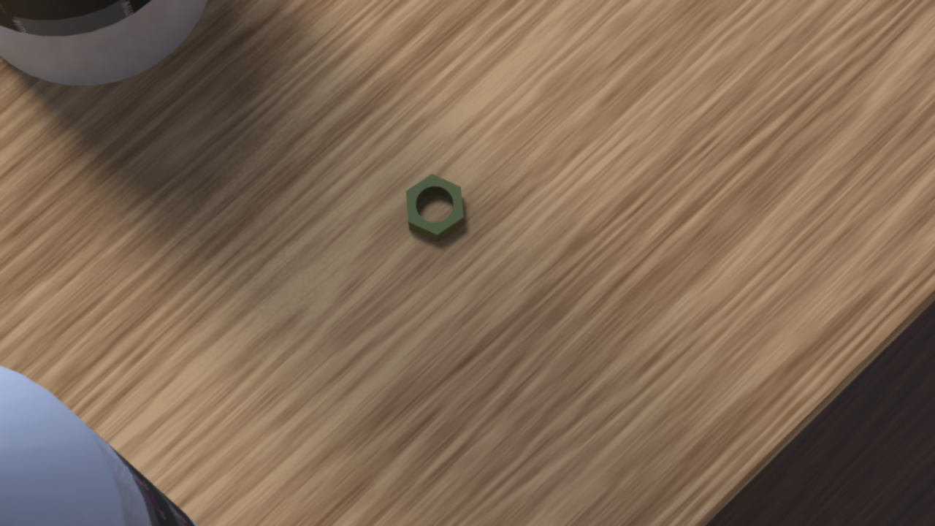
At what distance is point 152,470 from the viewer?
53.8 cm

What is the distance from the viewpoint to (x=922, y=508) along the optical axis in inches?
49.19

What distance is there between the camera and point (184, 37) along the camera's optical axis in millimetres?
570

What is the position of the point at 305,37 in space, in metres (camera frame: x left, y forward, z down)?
(0.049, 0.572, -0.068)

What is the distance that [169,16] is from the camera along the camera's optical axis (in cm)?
55.0

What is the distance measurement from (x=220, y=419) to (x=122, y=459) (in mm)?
148

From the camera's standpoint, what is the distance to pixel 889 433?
126.2 cm

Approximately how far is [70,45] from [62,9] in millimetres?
26

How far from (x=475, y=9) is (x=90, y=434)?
0.257 metres

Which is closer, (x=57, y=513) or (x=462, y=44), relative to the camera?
(x=57, y=513)

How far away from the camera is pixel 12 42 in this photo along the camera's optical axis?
0.542 meters

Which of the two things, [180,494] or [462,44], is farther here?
[462,44]

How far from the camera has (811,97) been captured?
567 millimetres

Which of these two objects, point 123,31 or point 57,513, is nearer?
point 57,513

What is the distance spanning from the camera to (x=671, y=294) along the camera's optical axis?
55.2 cm

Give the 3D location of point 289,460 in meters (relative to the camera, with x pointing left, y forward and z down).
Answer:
(0.051, 0.539, 0.056)

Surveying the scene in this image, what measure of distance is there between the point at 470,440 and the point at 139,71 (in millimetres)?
149
